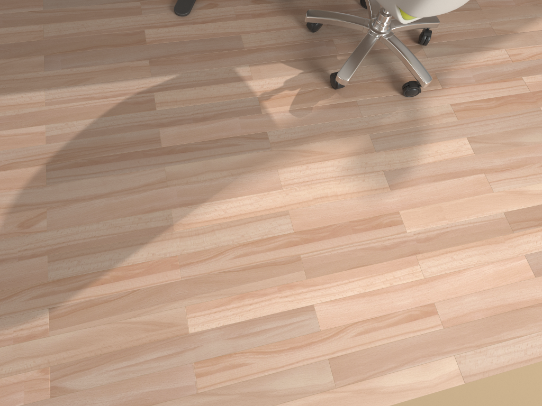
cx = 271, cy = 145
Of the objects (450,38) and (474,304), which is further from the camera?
(450,38)

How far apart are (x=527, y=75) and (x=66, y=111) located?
2036 mm

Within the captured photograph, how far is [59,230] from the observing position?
5.20 ft

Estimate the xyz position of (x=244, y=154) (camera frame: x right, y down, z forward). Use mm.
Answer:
(-102, 34, 1809)

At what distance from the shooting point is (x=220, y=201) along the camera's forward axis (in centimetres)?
170

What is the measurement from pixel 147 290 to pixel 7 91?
0.98 meters

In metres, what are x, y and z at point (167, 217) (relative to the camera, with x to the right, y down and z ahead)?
(-0.37, 0.26, 1.65)

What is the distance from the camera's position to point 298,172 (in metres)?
1.80

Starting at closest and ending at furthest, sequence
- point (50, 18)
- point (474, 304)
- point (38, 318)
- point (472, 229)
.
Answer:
1. point (38, 318)
2. point (474, 304)
3. point (472, 229)
4. point (50, 18)

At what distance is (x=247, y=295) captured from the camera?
61.1 inches

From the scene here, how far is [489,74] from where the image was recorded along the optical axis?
2.15 meters

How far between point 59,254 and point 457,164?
1.53m

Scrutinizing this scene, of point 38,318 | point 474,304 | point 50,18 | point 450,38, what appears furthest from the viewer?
point 450,38

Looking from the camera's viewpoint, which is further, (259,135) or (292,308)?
(259,135)

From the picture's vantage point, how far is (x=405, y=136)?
193cm

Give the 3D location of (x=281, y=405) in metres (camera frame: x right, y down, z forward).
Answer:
(0.03, 0.79, 1.41)

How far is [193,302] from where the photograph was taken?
4.99 ft

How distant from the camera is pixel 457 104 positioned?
2046mm

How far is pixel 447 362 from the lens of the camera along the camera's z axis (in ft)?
4.99

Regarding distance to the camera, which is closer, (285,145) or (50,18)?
(285,145)

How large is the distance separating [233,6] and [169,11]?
30 centimetres

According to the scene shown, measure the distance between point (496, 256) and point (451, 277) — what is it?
21cm

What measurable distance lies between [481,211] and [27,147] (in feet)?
5.69
